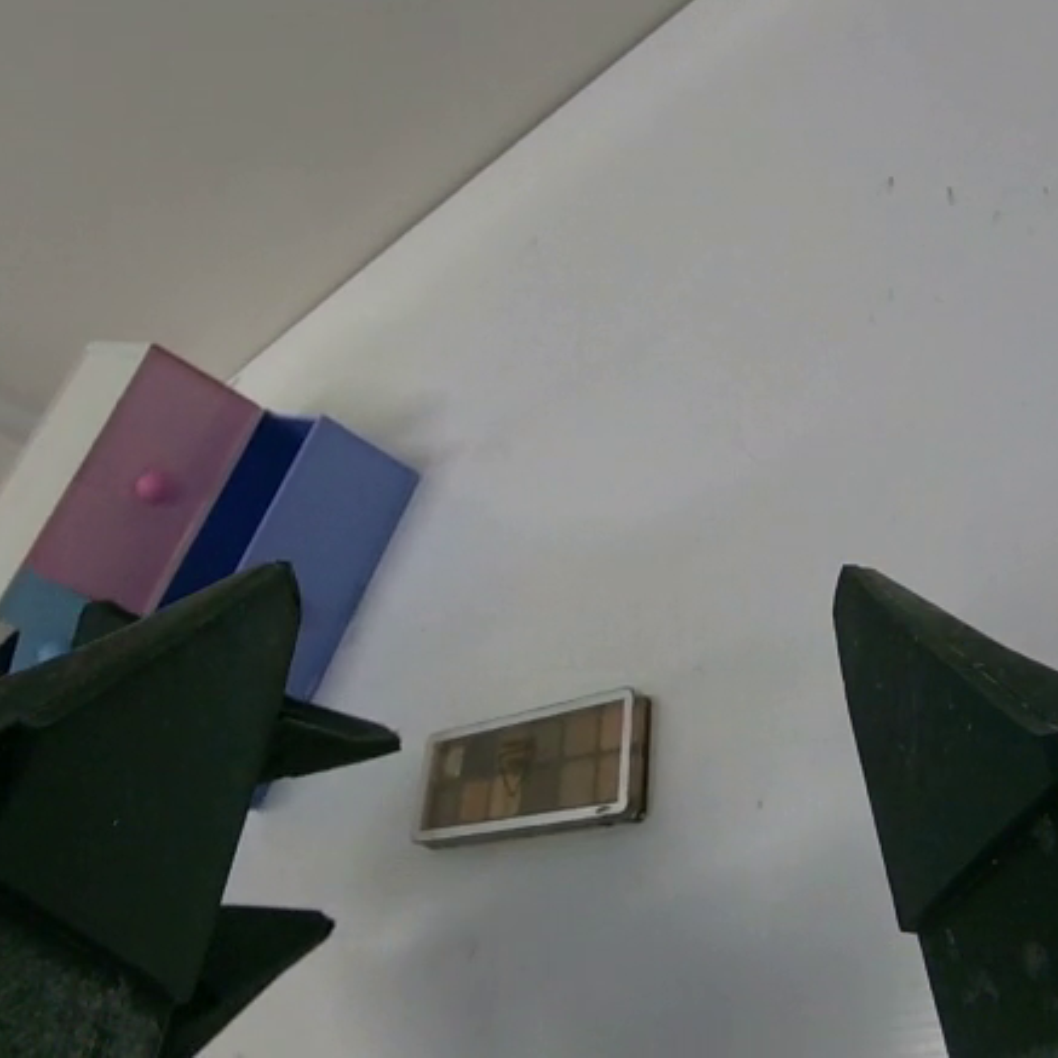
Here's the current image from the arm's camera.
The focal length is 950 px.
So how long's the pink drawer?
A) 14.8 centimeters B) 7.0 centimeters C) 1.6 centimeters D) 3.3 centimeters
A
Set the gripper width for the pink drawer: how wide is it?
A) 3.7 centimeters B) 7.6 centimeters
B
Is the pink drawer or the palette the nearer one?
A) the pink drawer B) the palette
B
